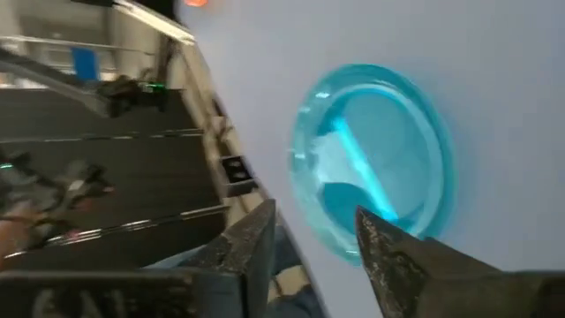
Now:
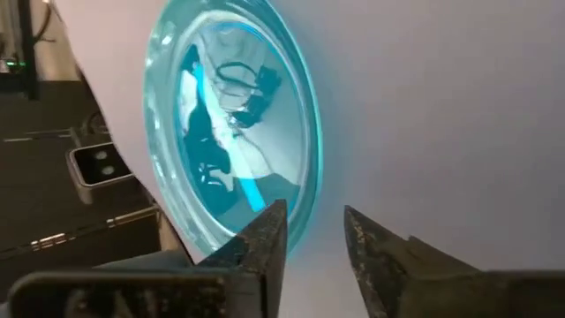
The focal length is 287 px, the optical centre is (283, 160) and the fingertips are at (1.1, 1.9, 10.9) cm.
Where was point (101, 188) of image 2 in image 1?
[236, 187]
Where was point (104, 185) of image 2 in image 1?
[238, 184]
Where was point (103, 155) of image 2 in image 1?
[238, 163]
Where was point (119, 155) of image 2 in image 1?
[244, 165]
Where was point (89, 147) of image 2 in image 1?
[229, 157]
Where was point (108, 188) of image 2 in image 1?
[239, 187]
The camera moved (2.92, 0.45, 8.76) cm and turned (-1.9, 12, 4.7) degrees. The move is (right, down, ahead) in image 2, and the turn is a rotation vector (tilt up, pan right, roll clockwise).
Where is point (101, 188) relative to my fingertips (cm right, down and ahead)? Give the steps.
Same point in image 1: (236, 187)
Lens distortion: small
Corrected for the turn = (236, 187) rotated by (1.9, -12, -4.7) degrees = (174, 185)
Disparity in x = 174 - 101 = 73 px
Pixels from centre = 174 - 283 = -109 px
Depth = (focal length * move right - pixels from centre * move ahead) / disparity = (287 * 2.92 - (-109) * 8.76) / 73 = (838.04 - (-954.84)) / 73 = 1792.88 / 73 = 24.6 cm
Right of the camera = (x - centre x) * depth / focal length = (101 - 283) * 24.6 / 287 = -15.6 cm
Down from the camera = (y - centre y) * depth / focal length = (188 - 160) * 24.6 / 287 = 2.4 cm
From the fingertips = (right, down, depth) - fingertips = (-15.6, 2.4, 24.6) - (1.1, 1.9, 10.9) = (-16.7, 0.5, 13.7) cm
Between the fingers? no
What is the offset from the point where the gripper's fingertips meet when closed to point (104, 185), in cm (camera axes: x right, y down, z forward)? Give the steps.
Same point in image 1: (238, 184)
Lens distortion: small
Corrected for the turn = (238, 184) rotated by (1.9, -12, -4.7) degrees = (176, 182)
Disparity in x = 176 - 104 = 72 px
Pixels from centre = 176 - 283 = -107 px
Depth = (focal length * move right - pixels from centre * move ahead) / disparity = (287 * 2.92 - (-107) * 8.76) / 72 = (838.04 - (-937.32)) / 72 = 1775.36 / 72 = 24.7 cm
Right of the camera = (x - centre x) * depth / focal length = (104 - 283) * 24.7 / 287 = -15.4 cm
Down from the camera = (y - centre y) * depth / focal length = (185 - 160) * 24.7 / 287 = 2.2 cm
From the fingertips = (right, down, depth) - fingertips = (-15.4, 2.2, 24.7) - (1.1, 1.9, 10.9) = (-16.5, 0.3, 13.8) cm
Between the fingers? no
